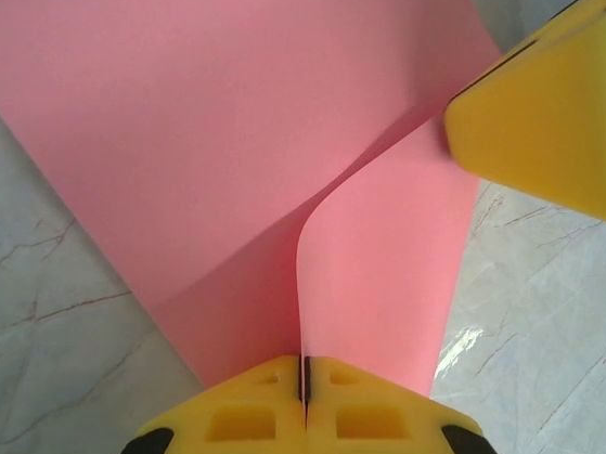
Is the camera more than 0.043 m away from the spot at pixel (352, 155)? yes
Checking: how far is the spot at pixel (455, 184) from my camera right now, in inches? 4.2 in
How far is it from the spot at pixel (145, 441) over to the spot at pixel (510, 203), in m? 0.107 m
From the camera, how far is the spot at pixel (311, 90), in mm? 88 mm
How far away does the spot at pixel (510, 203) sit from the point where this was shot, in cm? 11.9 cm
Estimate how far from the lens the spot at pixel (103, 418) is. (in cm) 7.8 cm
